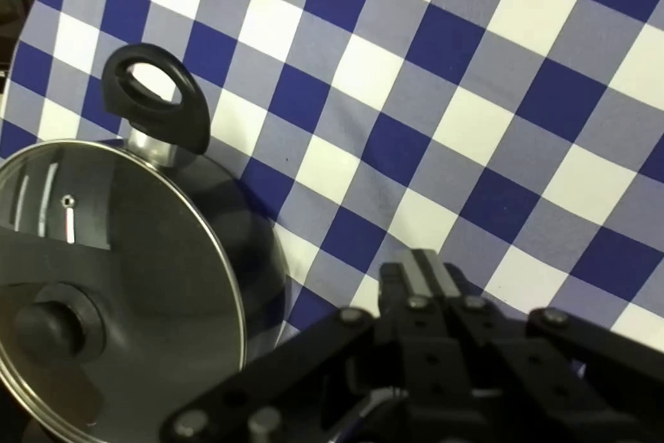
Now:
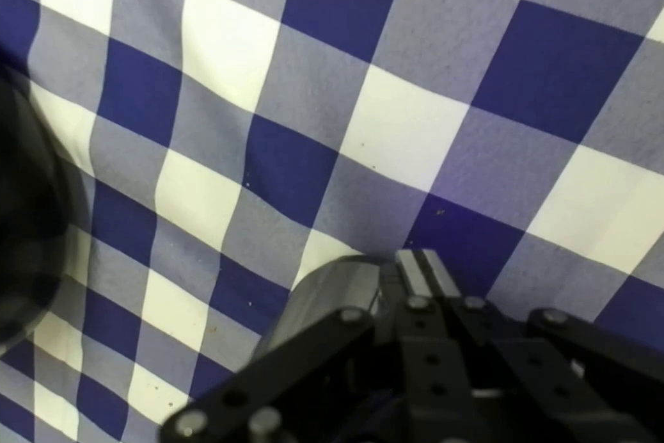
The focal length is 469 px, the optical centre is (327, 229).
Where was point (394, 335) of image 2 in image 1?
on the gripper
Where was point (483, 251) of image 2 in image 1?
hidden
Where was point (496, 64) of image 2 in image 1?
[587, 255]
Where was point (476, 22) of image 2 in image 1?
[578, 233]
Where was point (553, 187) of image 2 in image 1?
[616, 323]
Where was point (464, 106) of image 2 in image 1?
[567, 274]
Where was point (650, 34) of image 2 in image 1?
out of view
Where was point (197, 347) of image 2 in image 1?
hidden
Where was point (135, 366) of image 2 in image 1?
hidden
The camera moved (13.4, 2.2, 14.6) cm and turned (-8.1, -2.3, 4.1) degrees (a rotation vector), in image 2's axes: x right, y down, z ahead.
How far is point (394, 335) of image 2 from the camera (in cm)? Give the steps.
Match in image 1: it moves with the camera, so can't triangulate
Depth by eye ≈ 12.1 cm
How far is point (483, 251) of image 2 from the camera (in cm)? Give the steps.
Match in image 1: hidden, so can't triangulate
Depth by eye ≈ 21.2 cm
